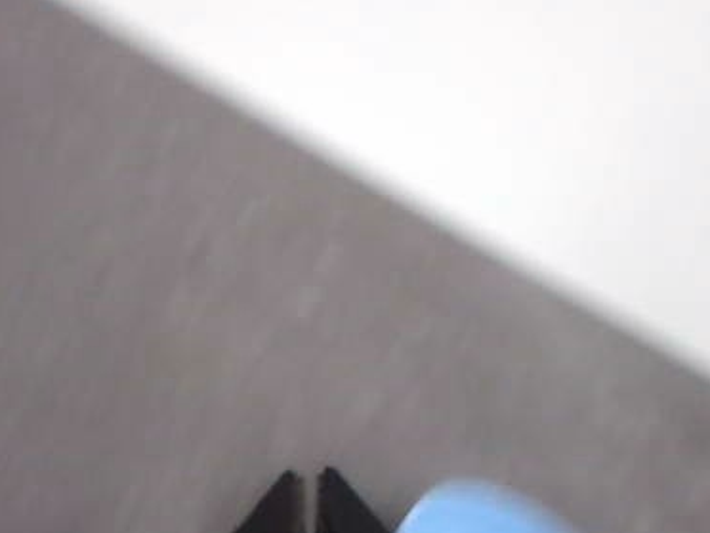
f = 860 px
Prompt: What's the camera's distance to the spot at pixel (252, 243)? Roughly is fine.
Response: About 557 mm.

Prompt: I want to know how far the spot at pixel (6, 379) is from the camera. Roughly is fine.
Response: About 338 mm.

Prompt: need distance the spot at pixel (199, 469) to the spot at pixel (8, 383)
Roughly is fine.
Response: About 86 mm.

